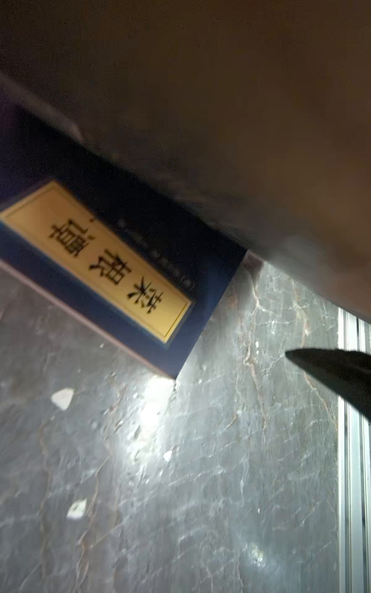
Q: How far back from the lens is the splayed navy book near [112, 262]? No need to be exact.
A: About 10 cm.
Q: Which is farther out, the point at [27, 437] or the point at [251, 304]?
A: The point at [251, 304] is more distant.
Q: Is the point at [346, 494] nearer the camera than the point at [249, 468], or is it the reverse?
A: That's the point at [249, 468].
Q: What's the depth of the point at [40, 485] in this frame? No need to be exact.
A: Looks like 9 cm.
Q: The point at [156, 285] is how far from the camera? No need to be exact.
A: Roughly 11 cm from the viewpoint.
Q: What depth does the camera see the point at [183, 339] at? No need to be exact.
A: It's roughly 12 cm from the lens.
